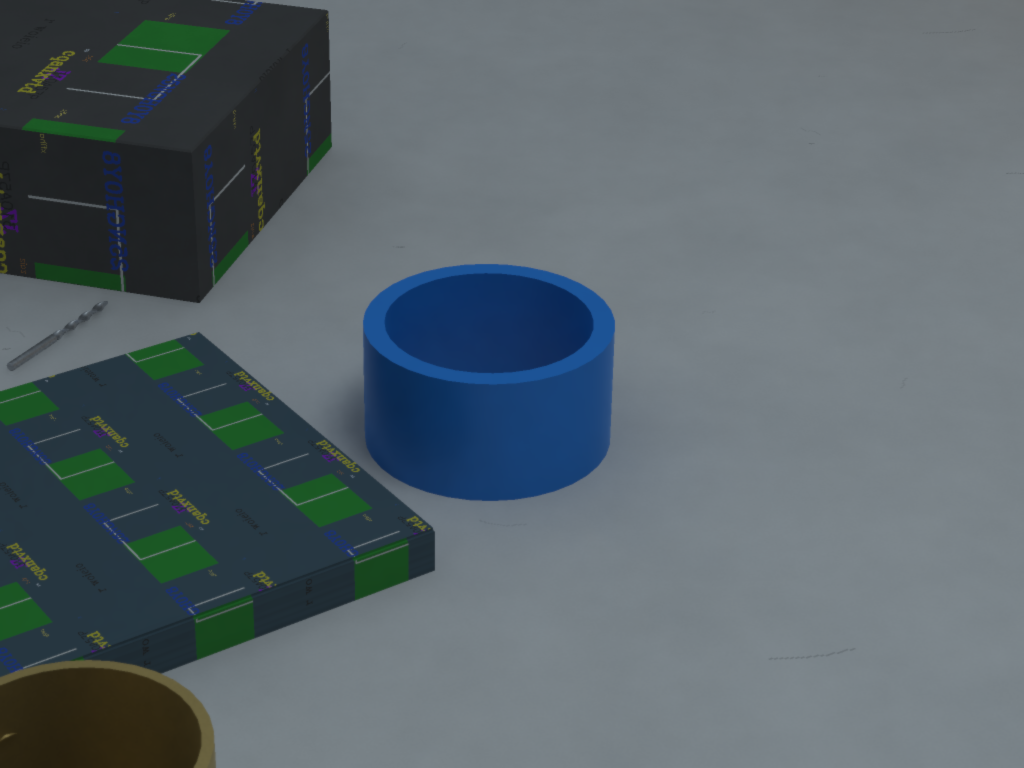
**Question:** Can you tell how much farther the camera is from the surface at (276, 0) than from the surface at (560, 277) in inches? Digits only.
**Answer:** 14.9

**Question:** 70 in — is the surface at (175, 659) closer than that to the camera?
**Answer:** Yes

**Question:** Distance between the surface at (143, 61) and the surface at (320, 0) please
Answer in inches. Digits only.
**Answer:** 10.6

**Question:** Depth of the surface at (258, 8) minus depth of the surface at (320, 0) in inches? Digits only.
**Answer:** -7.9

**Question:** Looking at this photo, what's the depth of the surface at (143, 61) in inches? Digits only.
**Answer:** 40.0

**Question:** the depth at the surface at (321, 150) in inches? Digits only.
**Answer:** 43.0

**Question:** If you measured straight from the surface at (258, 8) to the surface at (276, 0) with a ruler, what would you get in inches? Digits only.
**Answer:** 8.0

